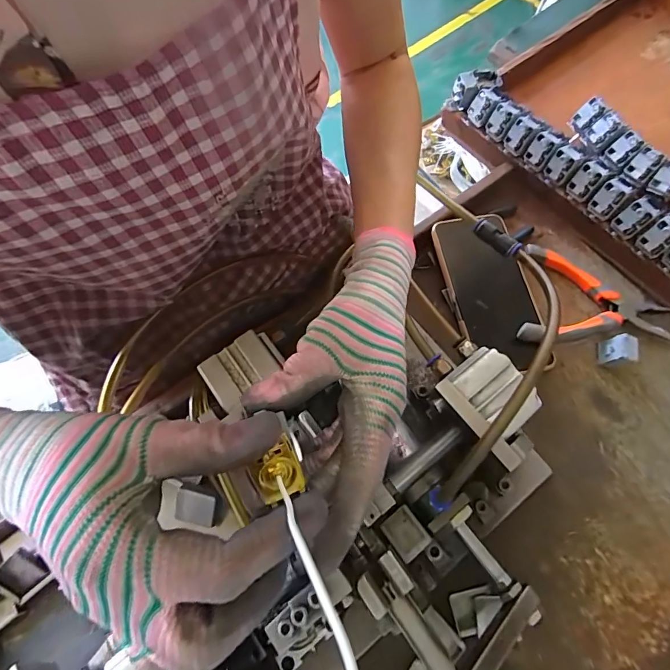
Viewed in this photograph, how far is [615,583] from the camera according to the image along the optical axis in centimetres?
31.0

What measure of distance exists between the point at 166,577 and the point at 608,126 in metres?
0.510

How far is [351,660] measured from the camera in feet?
0.442

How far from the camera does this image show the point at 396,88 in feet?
1.032

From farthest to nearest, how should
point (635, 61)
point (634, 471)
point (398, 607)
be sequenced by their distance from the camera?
point (635, 61) → point (634, 471) → point (398, 607)

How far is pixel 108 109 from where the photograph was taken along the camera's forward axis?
6.87 inches

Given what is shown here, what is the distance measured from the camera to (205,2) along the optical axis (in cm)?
16.0

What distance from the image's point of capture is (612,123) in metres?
0.391

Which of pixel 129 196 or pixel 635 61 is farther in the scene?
pixel 635 61

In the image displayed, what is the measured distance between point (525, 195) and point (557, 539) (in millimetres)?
330

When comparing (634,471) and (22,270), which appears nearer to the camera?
(22,270)

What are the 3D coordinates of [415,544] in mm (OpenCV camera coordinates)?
(61, 156, 317)

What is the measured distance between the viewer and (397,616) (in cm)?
26.2

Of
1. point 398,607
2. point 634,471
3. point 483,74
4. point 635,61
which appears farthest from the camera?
point 635,61

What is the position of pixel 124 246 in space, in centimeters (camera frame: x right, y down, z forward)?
(-11.8, -5.1, 24.0)

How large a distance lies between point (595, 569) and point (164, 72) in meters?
0.419

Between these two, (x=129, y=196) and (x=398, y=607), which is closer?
(x=129, y=196)

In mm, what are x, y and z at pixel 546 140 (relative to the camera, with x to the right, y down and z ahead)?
(216, -198, 399)

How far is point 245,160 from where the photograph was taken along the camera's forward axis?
0.742 feet

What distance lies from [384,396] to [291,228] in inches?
7.46

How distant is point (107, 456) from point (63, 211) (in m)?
0.119

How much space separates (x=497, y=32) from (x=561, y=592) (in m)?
2.212

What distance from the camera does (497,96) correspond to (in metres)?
0.429
